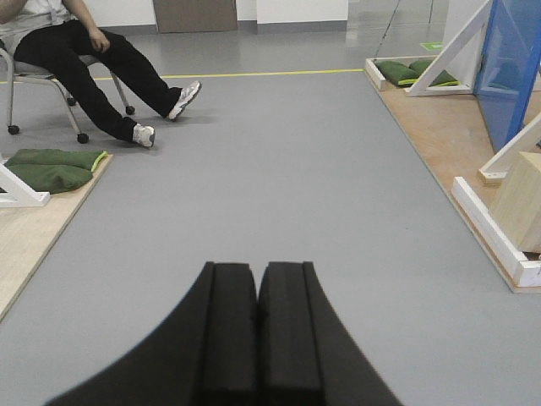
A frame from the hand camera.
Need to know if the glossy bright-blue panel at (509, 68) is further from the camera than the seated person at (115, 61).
no
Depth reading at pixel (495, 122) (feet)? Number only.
6.6
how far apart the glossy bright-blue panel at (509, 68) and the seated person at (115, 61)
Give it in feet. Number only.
6.5
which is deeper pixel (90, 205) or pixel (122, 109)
pixel (122, 109)
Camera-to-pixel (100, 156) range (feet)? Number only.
6.9
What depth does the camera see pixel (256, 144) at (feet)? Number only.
7.3
